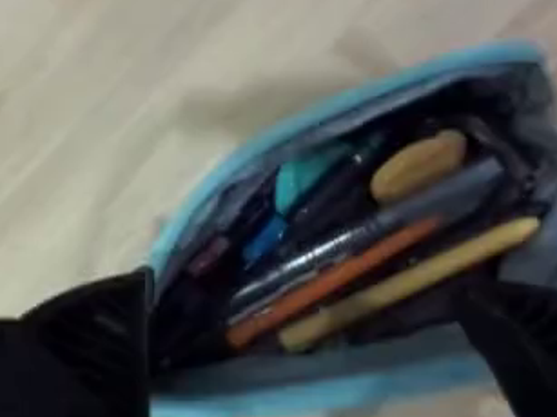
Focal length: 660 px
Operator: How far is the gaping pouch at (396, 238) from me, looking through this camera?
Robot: 29.3 centimeters
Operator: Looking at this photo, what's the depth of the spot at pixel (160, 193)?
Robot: 33.2 centimeters
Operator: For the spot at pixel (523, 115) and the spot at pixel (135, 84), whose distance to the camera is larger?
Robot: the spot at pixel (135, 84)
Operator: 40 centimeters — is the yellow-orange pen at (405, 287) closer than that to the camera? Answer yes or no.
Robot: yes
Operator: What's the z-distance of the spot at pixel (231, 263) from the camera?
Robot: 29.6 centimeters
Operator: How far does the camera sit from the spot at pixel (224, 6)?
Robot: 32.9 centimeters
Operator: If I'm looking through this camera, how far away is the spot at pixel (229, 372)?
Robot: 27.0 centimeters
